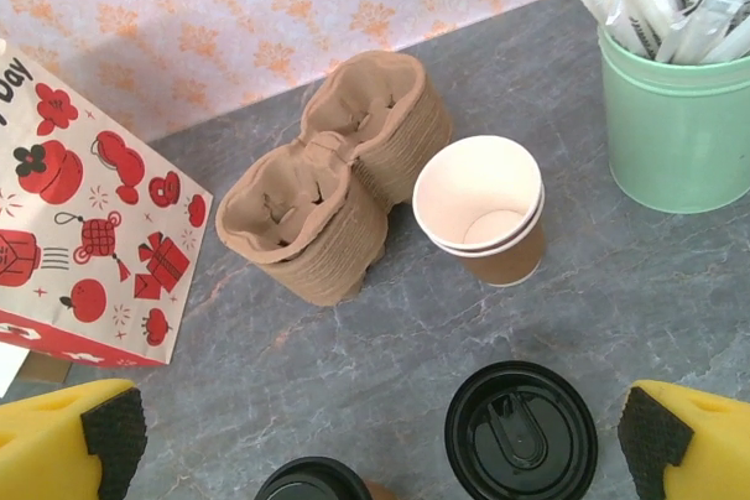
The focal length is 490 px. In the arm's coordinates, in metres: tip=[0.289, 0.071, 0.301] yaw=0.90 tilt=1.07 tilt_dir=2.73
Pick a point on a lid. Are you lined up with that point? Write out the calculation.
Lid: pixel (519, 433)
Spot straight below the gripper: (558, 481)
Gap right in the image ≈ -0.018 m
Gap up in the image ≈ 0.028 m
Image right, in the arm's axes = (cos(yaw), sin(yaw)) = (cos(0.90), sin(0.90)) = (0.622, 0.783)
Image up, in the arm's axes = (-sin(yaw), cos(yaw)) = (-0.783, 0.622)
Move = gap right · image right + gap up · image up = -0.018 · (0.622, 0.783) + 0.028 · (-0.783, 0.622) = (-0.033, 0.003) m
Goal = tip + move = (0.289, 0.071) + (-0.033, 0.003) = (0.256, 0.074) m
Length of the move = √((-0.033)² + 0.003²) = 0.033 m
Lined up (within 0.02 m)? 0.033 ≥ 0.02, so no
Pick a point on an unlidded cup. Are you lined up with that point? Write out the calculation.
Unlidded cup: pixel (478, 193)
Spot straight below the gripper: (558, 481)
Gap right in the image ≈ -0.021 m
Gap up in the image ≈ 0.203 m
Image right, in the arm's axes = (cos(yaw), sin(yaw)) = (cos(0.90), sin(0.90)) = (0.622, 0.783)
Image up, in the arm's axes = (-sin(yaw), cos(yaw)) = (-0.783, 0.622)
Move = gap right · image right + gap up · image up = -0.021 · (0.622, 0.783) + 0.203 · (-0.783, 0.622) = (-0.172, 0.110) m
Goal = tip + move = (0.289, 0.071) + (-0.172, 0.110) = (0.117, 0.181) m
Length of the move = √((-0.172)² + 0.110²) = 0.204 m
Lined up (within 0.02 m)? 0.204 ≥ 0.02, so no
